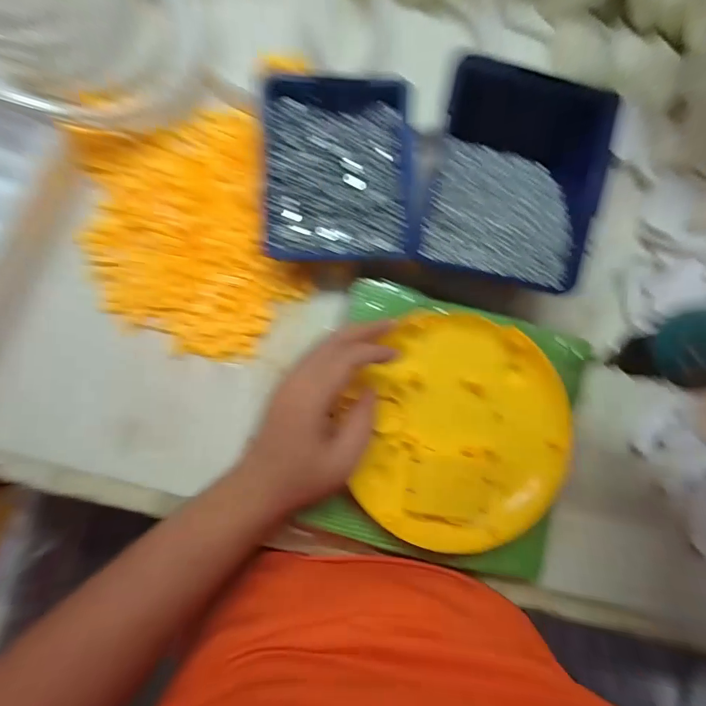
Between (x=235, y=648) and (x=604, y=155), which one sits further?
(x=604, y=155)

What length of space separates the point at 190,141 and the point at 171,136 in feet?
0.05

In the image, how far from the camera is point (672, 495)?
347 mm

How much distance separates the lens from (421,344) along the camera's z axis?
312 mm

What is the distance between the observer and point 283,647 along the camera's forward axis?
0.24 m

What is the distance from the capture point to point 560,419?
30.5 cm

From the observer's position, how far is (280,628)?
25.7 centimetres

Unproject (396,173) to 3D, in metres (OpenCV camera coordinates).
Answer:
(0.035, -0.146, 0.306)

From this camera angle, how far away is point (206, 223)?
31.9 centimetres

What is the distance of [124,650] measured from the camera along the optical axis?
249mm

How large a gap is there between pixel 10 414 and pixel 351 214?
0.32 meters

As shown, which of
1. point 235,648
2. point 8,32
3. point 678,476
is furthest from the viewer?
point 678,476

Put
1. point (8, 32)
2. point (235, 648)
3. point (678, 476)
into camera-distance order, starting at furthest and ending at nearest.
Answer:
point (678, 476), point (8, 32), point (235, 648)

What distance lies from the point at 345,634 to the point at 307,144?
14.37 inches

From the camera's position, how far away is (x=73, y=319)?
12.69 inches

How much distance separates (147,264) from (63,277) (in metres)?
0.07

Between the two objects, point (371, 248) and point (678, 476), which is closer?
point (371, 248)

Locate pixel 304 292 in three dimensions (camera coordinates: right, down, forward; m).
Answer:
(-0.044, -0.054, 0.334)

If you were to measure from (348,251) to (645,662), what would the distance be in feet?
2.66

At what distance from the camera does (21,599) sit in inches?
16.52

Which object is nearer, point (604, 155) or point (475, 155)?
point (604, 155)

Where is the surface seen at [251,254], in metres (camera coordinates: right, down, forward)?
(-0.087, -0.085, 0.322)

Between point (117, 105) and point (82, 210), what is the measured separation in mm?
90
